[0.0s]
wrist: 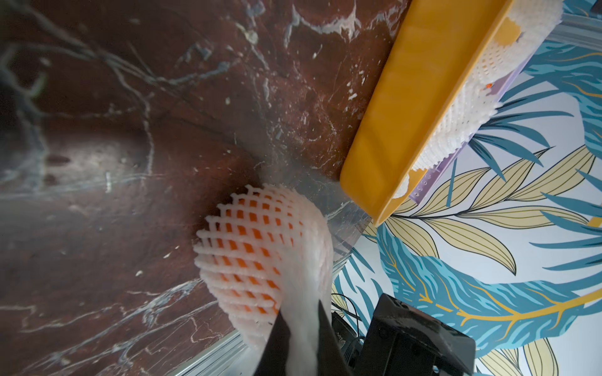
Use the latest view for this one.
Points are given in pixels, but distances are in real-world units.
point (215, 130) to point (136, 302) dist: 11 cm
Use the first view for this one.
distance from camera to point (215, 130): 11 cm
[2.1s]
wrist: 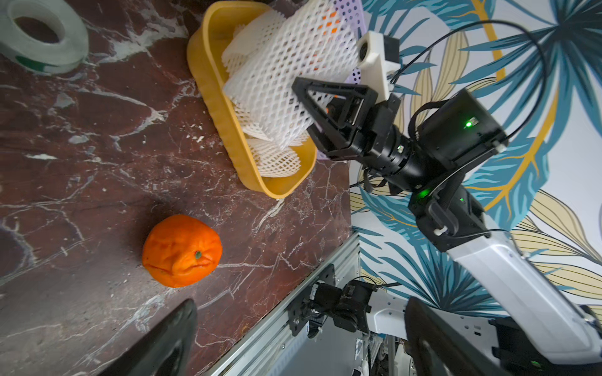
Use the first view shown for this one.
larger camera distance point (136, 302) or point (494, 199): point (494, 199)
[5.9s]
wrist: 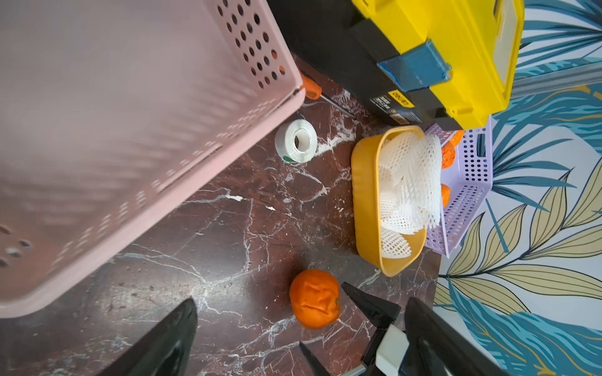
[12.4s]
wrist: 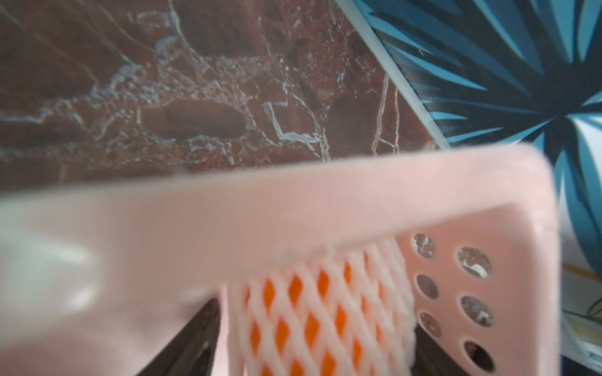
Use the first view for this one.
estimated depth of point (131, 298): 13 cm
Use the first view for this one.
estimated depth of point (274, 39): 10 cm
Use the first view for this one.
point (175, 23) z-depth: 7 cm
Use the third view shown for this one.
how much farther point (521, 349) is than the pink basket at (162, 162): 33 cm
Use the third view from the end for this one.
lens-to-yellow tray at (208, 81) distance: 25 cm
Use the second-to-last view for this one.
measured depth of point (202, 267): 25 cm
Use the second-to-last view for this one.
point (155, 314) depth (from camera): 23 cm
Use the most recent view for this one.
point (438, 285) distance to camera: 7 cm
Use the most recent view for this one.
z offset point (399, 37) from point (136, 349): 6 cm
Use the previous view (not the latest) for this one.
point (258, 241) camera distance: 29 cm
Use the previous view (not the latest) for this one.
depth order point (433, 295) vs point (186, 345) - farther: point (433, 295)
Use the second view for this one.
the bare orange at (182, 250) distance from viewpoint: 21 cm
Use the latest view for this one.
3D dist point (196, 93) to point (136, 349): 10 cm
